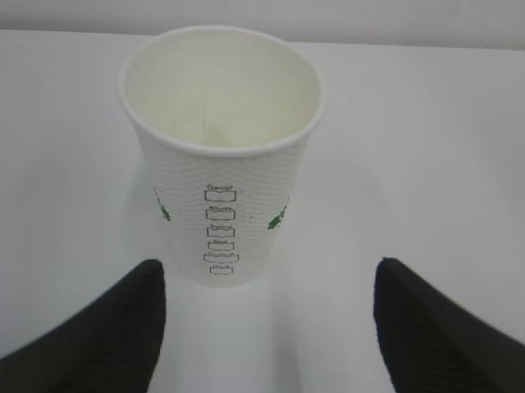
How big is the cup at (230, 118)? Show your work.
Actual size ≈ 11.0 cm
Endpoints: (198, 27), (274, 239)
Size in pixels = sqrt((274 - 198)^2 + (239 - 27)^2) = 225 px
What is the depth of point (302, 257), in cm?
24.8
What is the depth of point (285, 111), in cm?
19.7
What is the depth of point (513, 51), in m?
0.460
